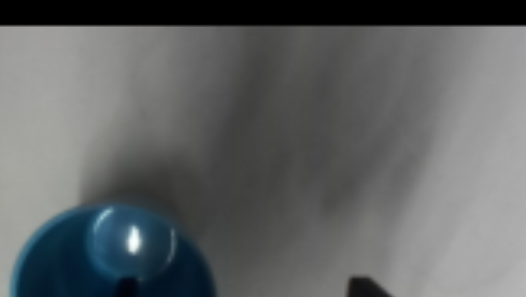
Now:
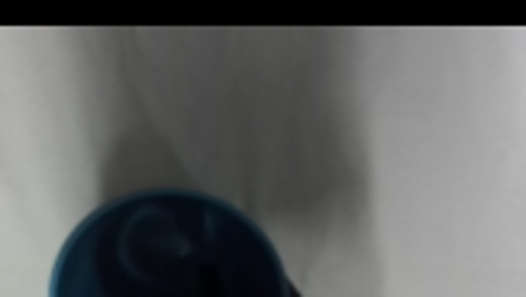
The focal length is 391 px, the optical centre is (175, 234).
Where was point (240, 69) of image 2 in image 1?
[187, 186]
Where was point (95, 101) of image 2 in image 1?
[61, 164]
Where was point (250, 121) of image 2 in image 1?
[181, 228]
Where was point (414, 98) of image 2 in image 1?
[313, 260]
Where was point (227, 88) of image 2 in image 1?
[172, 197]
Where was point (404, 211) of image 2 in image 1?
out of view
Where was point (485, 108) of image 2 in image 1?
hidden
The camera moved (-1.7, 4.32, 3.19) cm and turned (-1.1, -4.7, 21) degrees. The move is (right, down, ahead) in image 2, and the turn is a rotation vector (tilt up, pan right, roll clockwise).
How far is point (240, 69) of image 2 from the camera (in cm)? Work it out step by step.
In image 1: (187, 186)
Lens distortion: small
Corrected for the turn = (187, 186) rotated by (1.1, 4.7, -21) degrees = (199, 171)
Shift in y = 171 - 69 = 102 px
Pixels from centre = 171 - 234 = -63 px
Depth = (focal length * move down - pixels from centre * move ahead) / shift = (391 * 4.32 - (-63) * 3.19) / 102 = (1689.12 - (-200.97)) / 102 = 1890.09 / 102 = 18.5 cm
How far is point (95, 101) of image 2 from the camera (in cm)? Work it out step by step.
In image 1: (61, 164)
Lens distortion: small
Corrected for the turn = (61, 164) rotated by (1.1, 4.7, -21) degrees = (76, 197)
Shift in y = 197 - 101 = 96 px
Pixels from centre = 197 - 234 = -37 px
Depth = (focal length * move down - pixels from centre * move ahead) / shift = (391 * 4.32 - (-37) * 3.19) / 96 = (1689.12 - (-118.03)) / 96 = 1807.15 / 96 = 18.8 cm
